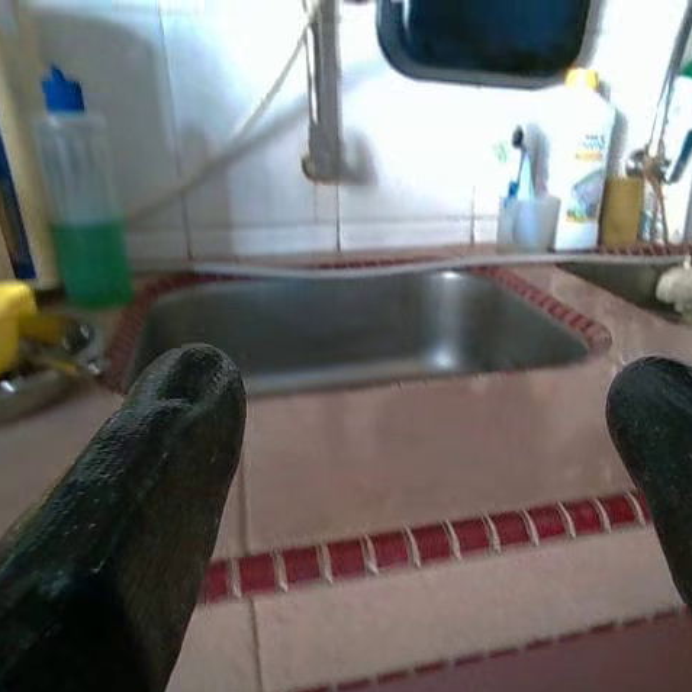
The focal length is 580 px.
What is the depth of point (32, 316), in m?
0.407
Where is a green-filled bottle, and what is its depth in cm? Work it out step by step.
Location: (76, 203)
Edges: (62, 74), (100, 308)
Size in the image = √((100 - 62)² + (308 - 74)²) = 237 px
Real size ≈ 19.9 cm
Depth = focal length × real size / size in the image = 580 × 19.9 / 237 = 48.7 cm
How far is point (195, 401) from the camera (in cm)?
8.1
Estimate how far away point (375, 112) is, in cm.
71.3
